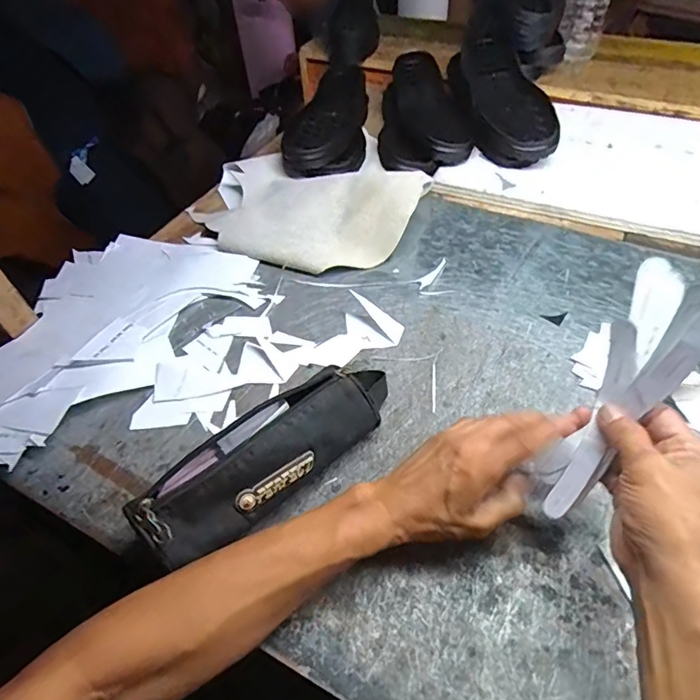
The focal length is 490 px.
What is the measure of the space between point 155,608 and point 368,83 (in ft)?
3.131

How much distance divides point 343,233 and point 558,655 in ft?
1.720

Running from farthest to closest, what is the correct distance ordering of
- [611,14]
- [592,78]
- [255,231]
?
[611,14] > [592,78] > [255,231]

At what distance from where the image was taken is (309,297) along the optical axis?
0.610m

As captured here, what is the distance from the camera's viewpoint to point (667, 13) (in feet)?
7.060

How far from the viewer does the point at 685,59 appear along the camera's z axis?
903mm

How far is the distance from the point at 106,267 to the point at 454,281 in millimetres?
463

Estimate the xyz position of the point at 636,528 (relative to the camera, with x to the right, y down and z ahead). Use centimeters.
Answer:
(17.6, 11.0, 30.0)

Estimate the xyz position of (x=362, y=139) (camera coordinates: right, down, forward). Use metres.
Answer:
(0.021, -0.357, 0.827)

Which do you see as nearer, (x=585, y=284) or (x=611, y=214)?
(x=585, y=284)

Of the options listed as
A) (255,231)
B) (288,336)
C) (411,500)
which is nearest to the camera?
(411,500)

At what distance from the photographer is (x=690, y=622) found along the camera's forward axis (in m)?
0.266

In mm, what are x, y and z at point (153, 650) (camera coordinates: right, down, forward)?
(-121, 185, 299)

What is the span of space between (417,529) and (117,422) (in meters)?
0.318

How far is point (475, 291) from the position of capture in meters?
0.606

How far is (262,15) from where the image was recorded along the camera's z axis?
6.825ft

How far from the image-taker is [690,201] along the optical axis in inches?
27.14

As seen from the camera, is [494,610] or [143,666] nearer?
[143,666]

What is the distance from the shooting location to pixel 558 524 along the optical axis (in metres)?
0.409

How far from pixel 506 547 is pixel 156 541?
27.1 centimetres

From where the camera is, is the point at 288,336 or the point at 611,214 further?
the point at 611,214

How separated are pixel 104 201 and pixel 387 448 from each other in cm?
142.7

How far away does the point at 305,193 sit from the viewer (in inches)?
29.12
